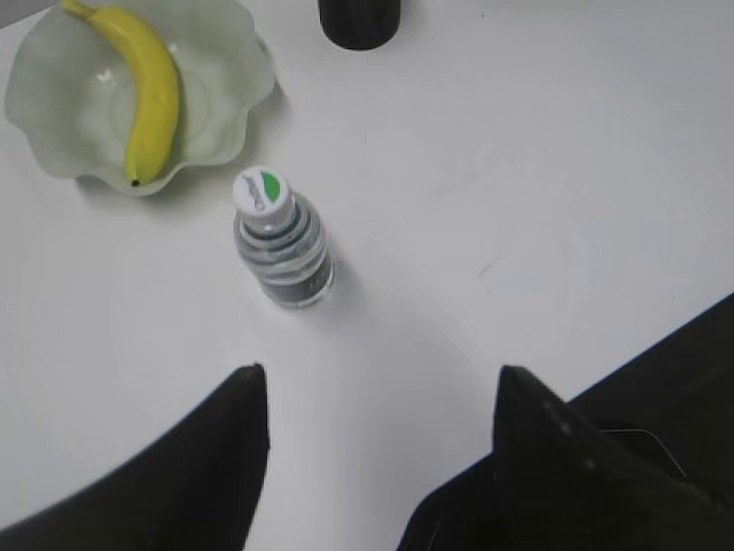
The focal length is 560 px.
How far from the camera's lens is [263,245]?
1.109ft

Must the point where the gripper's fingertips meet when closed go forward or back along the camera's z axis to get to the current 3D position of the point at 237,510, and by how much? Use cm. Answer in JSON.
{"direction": "back", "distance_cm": 2.1}

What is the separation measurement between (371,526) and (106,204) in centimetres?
33.8

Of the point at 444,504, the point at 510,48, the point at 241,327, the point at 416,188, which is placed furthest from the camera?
the point at 510,48

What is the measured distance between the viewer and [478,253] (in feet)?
1.557

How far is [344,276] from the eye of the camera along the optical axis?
468mm

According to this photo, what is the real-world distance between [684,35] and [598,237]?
9.04 inches

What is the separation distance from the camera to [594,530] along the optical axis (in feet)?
0.234

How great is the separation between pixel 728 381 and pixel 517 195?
0.218 m

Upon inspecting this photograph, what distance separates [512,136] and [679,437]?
280 millimetres

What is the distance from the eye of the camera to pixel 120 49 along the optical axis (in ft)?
1.635

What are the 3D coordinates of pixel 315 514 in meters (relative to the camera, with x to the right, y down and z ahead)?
(-0.037, 0.189, 0.412)

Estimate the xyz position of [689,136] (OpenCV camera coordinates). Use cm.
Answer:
(28.8, -10.6, 50.8)

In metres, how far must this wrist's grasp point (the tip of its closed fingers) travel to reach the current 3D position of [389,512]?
0.330

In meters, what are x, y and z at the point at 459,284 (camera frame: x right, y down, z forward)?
(0.076, 0.024, 0.466)

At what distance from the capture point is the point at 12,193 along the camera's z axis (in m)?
0.490

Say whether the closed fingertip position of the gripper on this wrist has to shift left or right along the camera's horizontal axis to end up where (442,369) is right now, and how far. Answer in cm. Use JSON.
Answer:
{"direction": "right", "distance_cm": 5.6}

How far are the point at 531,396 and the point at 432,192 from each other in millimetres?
399

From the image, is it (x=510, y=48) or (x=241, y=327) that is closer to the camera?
(x=241, y=327)

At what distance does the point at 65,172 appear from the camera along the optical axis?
0.447 m

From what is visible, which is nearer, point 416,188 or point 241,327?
point 241,327

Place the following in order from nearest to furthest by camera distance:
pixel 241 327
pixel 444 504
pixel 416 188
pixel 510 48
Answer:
pixel 444 504 < pixel 241 327 < pixel 416 188 < pixel 510 48

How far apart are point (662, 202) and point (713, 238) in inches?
1.97

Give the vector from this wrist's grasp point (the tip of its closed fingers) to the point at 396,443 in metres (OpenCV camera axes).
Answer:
(0.019, 0.107, 0.308)

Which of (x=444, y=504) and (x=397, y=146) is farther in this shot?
(x=397, y=146)

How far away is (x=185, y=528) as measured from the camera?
0.073m

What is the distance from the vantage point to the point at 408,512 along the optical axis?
0.413 meters
